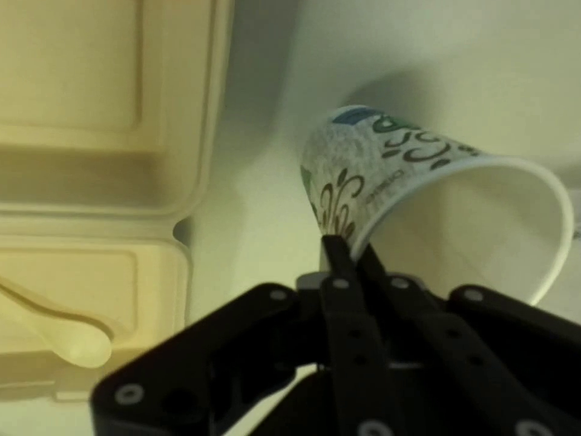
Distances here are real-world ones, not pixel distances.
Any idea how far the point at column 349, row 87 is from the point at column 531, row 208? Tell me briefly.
About 12.8 cm, straight-line.
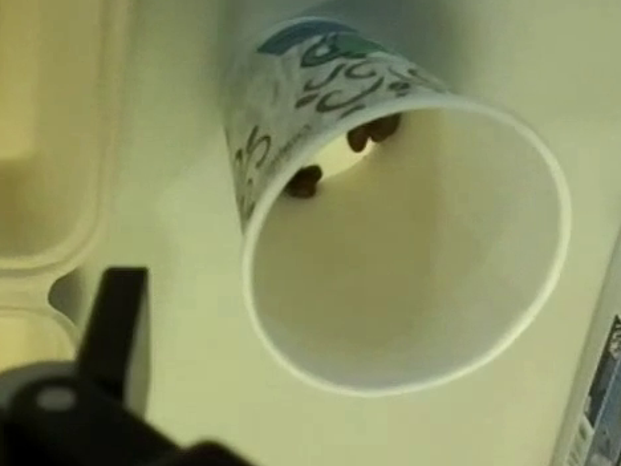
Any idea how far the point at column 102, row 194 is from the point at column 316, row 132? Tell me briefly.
About 9.4 cm, straight-line.
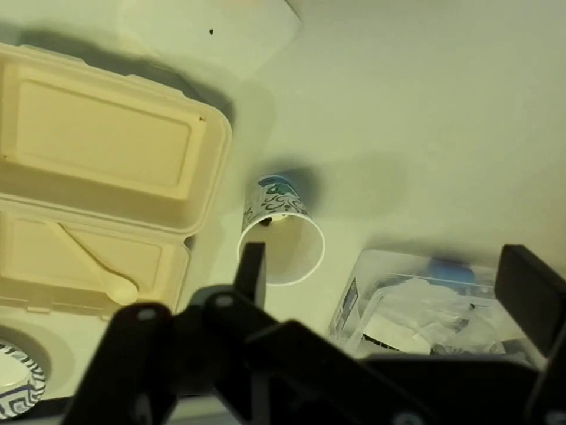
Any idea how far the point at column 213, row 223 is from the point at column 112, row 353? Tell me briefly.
About 43.7 cm, straight-line.
